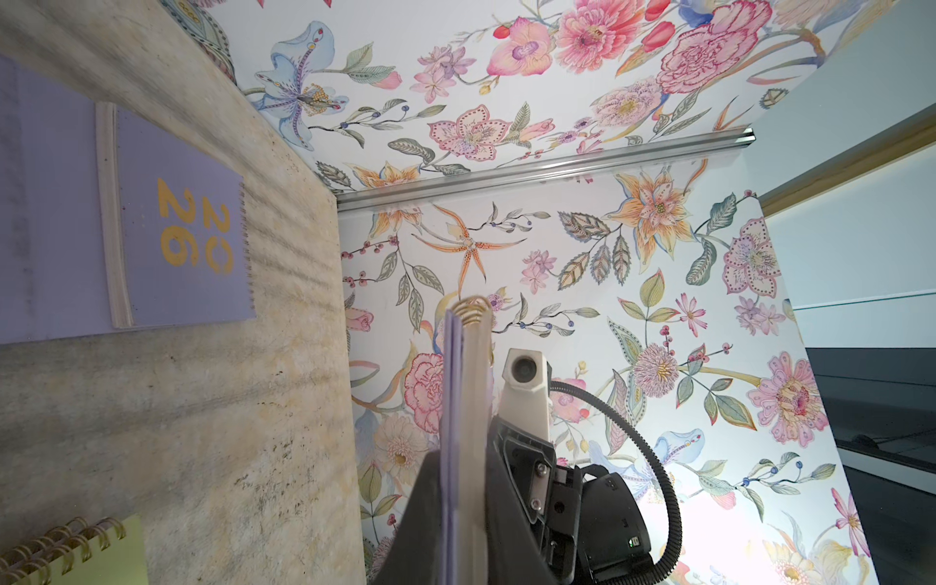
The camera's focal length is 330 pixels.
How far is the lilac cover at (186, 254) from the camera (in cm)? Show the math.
Actual size ≈ 15.1 cm
Edges: (175, 137), (193, 323)
Size in the image = √((193 − 175)² + (323 − 137)²) = 187 px
Distance = focal length × actual size ÷ size in the image = 330 × 15.1 ÷ 187 = 26.6 cm
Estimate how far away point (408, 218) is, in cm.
76.6
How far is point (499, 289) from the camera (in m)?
0.733
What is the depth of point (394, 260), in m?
0.748
